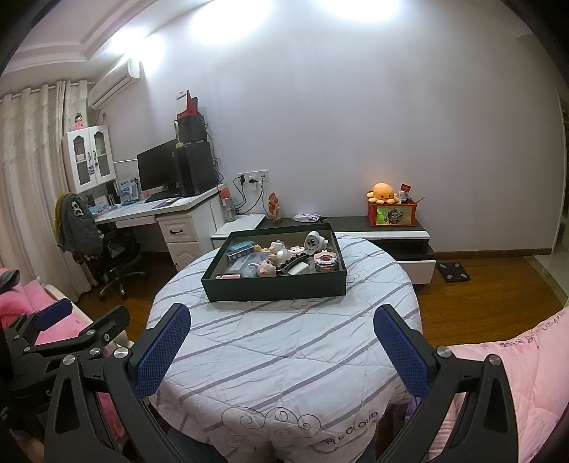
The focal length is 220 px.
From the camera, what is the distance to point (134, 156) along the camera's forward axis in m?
1.797

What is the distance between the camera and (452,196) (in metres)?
1.330

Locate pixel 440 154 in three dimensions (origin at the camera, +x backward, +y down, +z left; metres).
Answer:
(-1.225, -0.678, -1.202)

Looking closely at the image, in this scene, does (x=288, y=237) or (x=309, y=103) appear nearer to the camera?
(x=288, y=237)

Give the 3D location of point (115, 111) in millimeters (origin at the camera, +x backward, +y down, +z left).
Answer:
(-1591, -1494, 1859)

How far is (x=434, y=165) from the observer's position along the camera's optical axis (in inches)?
50.42

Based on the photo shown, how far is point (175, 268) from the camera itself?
6.640ft

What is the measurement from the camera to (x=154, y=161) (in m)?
1.585

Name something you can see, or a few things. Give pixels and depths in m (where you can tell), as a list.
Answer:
- round table (285, 356): 0.292 m
- low cabinet (391, 232): 1.285 m
- pink quilt (516, 374)
- dark shallow box (274, 285): 0.401 m

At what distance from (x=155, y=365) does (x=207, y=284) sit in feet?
1.189

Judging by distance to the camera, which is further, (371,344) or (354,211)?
(354,211)

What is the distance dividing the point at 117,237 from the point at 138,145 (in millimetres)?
951

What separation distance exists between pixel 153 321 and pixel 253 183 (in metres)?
1.434

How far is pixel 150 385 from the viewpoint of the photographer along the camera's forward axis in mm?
61

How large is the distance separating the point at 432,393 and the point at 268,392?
0.252 metres

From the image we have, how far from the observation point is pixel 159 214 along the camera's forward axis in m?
1.338

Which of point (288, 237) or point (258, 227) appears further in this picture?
point (258, 227)

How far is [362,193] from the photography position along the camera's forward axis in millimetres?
1525
